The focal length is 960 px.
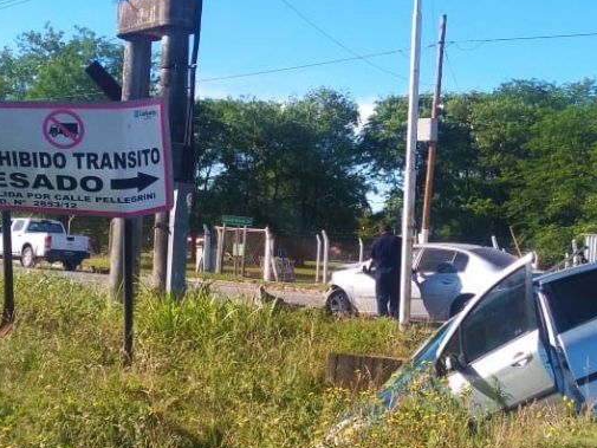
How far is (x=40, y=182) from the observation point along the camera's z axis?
904 centimetres

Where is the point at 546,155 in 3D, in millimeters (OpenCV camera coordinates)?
(12584, -3474, 48479)

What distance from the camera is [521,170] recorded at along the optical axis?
161 feet

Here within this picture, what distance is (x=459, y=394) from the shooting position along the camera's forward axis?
7402 mm

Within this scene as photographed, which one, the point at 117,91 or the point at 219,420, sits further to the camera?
the point at 117,91

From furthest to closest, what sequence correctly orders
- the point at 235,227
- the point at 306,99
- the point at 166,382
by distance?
the point at 306,99 > the point at 235,227 > the point at 166,382

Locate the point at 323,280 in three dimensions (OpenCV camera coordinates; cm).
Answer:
(83, 189, 3197)

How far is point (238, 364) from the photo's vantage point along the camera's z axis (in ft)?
29.8

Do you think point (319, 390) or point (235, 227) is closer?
point (319, 390)

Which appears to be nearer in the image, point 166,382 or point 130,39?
point 166,382

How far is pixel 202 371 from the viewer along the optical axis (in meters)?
8.68

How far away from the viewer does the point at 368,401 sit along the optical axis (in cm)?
714

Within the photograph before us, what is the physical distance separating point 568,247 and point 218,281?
19.2 m

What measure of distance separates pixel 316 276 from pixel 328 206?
1860 cm

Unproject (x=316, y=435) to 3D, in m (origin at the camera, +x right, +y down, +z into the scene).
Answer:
(0.13, 1.54, 6.93)

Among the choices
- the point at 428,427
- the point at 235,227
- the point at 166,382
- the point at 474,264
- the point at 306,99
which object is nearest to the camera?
the point at 428,427

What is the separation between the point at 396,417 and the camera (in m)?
6.74

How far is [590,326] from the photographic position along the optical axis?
7571mm

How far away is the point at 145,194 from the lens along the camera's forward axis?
29.1 ft

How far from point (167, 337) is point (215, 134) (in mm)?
39728

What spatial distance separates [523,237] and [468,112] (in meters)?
7.94

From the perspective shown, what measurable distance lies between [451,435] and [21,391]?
3663 mm

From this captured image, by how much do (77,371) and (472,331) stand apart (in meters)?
3.51
